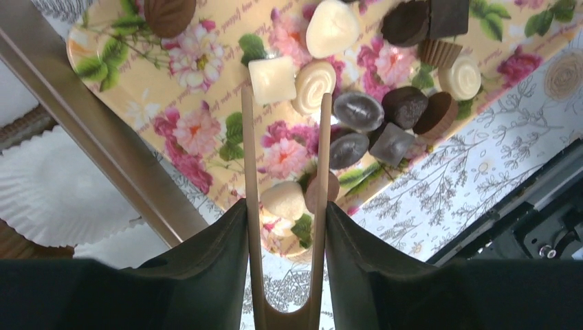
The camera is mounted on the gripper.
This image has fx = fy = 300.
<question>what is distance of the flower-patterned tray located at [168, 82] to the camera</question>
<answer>About 19.2cm</answer>
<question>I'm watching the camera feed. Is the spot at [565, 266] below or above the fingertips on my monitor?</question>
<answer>Below</answer>
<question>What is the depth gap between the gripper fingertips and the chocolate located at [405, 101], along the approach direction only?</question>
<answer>About 8.9cm</answer>
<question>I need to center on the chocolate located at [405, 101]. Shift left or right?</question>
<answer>Right</answer>
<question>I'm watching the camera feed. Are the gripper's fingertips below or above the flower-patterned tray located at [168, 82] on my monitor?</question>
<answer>Below</answer>
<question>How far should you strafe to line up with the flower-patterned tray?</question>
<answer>Left by 7.9cm</answer>
